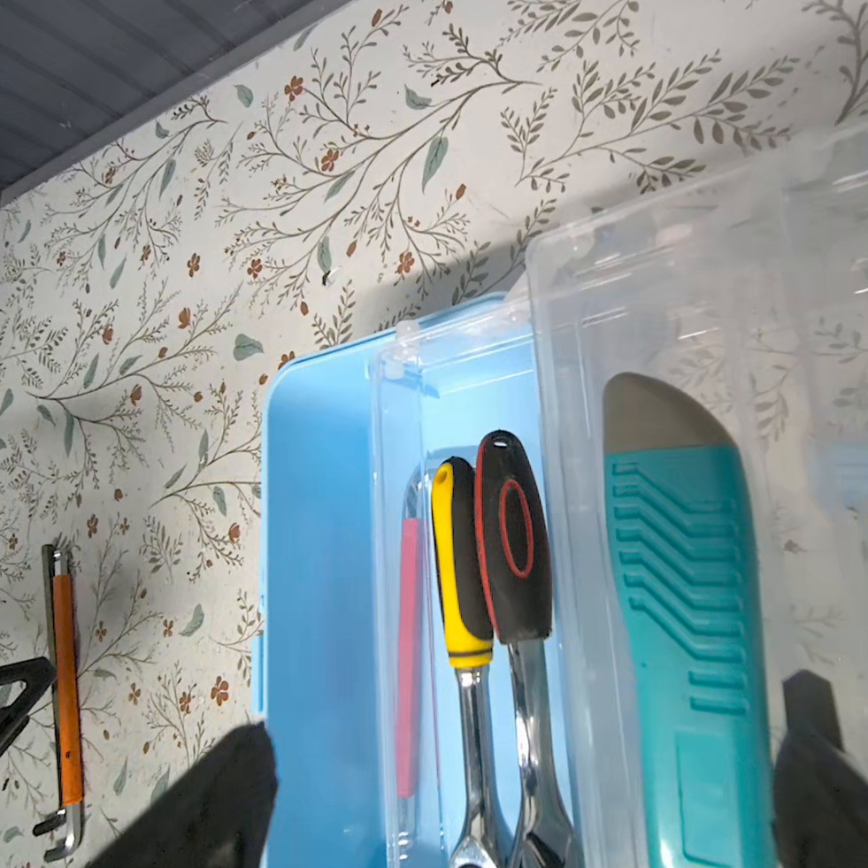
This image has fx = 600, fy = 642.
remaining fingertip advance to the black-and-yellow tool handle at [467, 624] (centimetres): 8.8
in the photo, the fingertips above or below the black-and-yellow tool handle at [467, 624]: below
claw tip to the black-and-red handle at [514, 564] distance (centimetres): 9.6
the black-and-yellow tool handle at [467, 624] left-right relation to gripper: left
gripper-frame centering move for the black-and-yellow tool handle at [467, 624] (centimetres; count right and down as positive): -1.6, 5.8
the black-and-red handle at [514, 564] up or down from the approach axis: down
